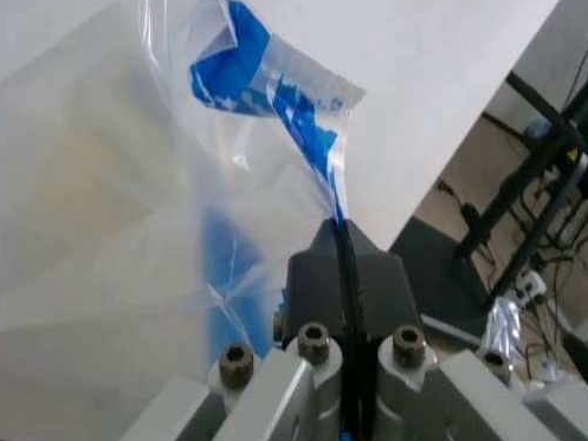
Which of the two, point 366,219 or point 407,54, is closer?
point 407,54

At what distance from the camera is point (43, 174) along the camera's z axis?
0.344m

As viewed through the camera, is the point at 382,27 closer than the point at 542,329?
Yes

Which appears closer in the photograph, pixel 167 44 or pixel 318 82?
pixel 318 82

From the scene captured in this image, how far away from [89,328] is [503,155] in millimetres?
3213

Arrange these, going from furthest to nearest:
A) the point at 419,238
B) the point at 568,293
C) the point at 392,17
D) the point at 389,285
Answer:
the point at 568,293 > the point at 419,238 > the point at 392,17 > the point at 389,285

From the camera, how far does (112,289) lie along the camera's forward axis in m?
0.461

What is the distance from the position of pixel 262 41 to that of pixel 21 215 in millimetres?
310

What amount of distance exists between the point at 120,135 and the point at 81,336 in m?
0.235

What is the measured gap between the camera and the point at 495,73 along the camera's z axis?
0.569 m

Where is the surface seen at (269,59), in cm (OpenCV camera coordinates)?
(-1.0, -4.9, 16.1)

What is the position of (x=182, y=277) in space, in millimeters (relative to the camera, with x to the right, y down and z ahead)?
(-143, 56, 499)

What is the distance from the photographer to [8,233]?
361 millimetres

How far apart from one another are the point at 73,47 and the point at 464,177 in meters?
2.275

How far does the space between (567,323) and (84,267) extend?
89.12 inches

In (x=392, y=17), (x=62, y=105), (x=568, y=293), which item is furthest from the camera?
(x=568, y=293)

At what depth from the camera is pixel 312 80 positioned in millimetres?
155

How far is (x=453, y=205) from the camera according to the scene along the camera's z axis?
6.642ft

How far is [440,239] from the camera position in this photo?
1.489 metres

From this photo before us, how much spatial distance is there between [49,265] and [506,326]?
2.750ft

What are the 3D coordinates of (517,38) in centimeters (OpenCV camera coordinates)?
(32.4, -19.7, 54.8)

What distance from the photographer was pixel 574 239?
264.3cm

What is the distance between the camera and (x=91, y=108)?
0.331 m
